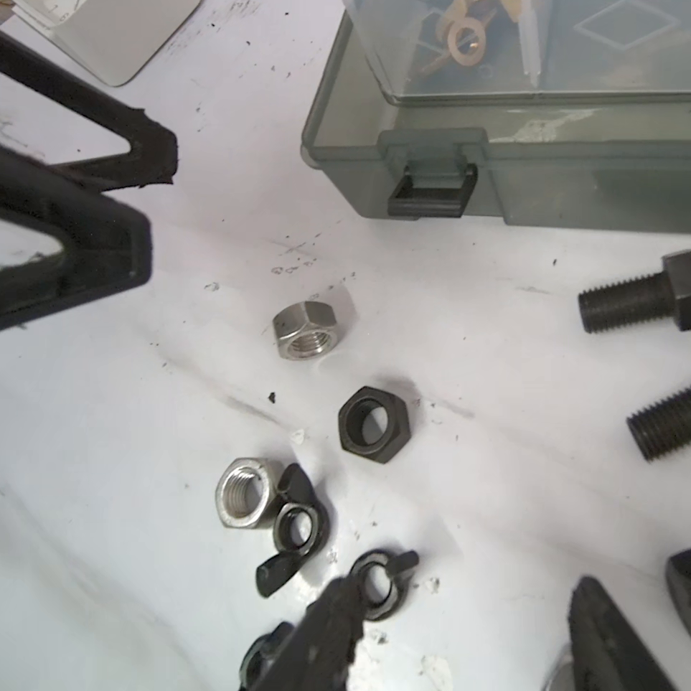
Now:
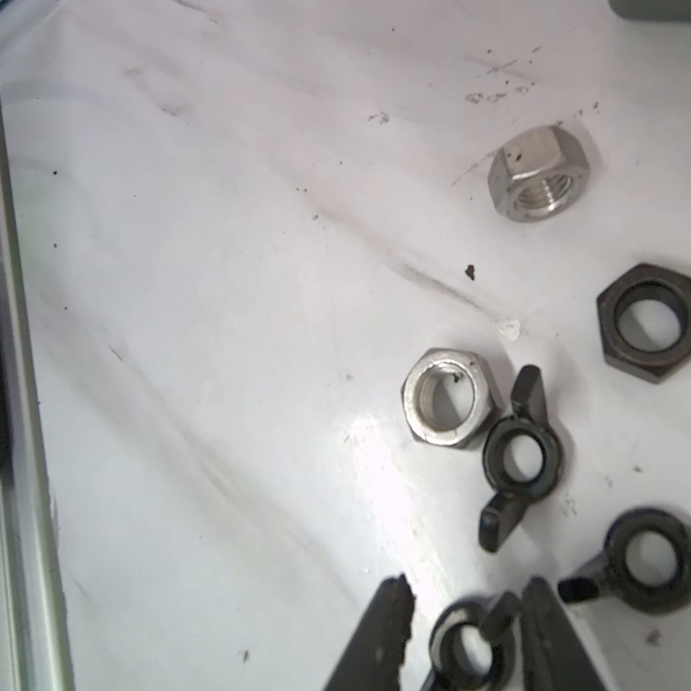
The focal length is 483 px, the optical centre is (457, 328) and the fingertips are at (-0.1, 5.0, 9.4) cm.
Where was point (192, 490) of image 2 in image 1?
[63, 595]
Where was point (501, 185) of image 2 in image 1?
[278, 340]
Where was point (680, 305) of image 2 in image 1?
[388, 411]
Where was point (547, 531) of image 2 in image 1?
[317, 576]
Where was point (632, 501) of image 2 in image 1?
[368, 546]
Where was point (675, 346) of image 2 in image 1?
[380, 440]
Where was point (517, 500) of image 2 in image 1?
[285, 558]
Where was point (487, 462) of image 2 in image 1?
[276, 534]
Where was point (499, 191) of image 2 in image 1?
[279, 344]
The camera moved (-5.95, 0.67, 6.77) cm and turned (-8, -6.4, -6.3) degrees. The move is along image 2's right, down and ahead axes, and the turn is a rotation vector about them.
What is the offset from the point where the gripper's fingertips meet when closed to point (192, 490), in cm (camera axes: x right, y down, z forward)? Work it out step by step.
Same point in image 1: (63, 595)
Lens distortion: small
Without the rotation = (63, 595) rotated by (8, 6.4, 6.3) degrees = (144, 461)
Disparity in x = 144 − 192 = -48 px
Pixels from centre = 144 − 457 = -313 px
Depth = (focal length × move right − pixels from centre × move ahead) / disparity = (483 × (-5.95) − (-313) × 6.77) / (-48) = (-2873.85 − (-2119.01)) / (-48) = -754.84 / (-48) = 15.7 cm
Right of the camera ≈ -8.6 cm
Down from the camera ≈ 4.9 cm
Offset = (right, down, depth) − fingertips = (-8.6, 4.9, 15.7) − (-0.1, 5.0, 9.4) = (-8.5, -0.1, 6.3) cm
Is that point where the fingertips would close? no
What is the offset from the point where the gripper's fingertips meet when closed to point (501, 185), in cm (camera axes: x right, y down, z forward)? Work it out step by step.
Same point in image 1: (278, 340)
Lens distortion: small
Without the rotation = (278, 340) rotated by (8, 6.4, 6.3) degrees = (339, 257)
Disparity in x = 339 − 501 = -162 px
Pixels from centre = 339 − 457 = -118 px
Depth = (focal length × move right − pixels from centre × move ahead) / disparity = (483 × (-5.95) − (-118) × 6.77) / (-162) = (-2873.85 − (-798.86)) / (-162) = -2074.99 / (-162) = 12.8 cm
Right of the camera ≈ 1.2 cm
Down from the camera ≈ -3.6 cm
Offset = (right, down, depth) − fingertips = (1.2, -3.6, 12.8) − (-0.1, 5.0, 9.4) = (1.3, -8.6, 3.4) cm
Is that point where the fingertips would close? no
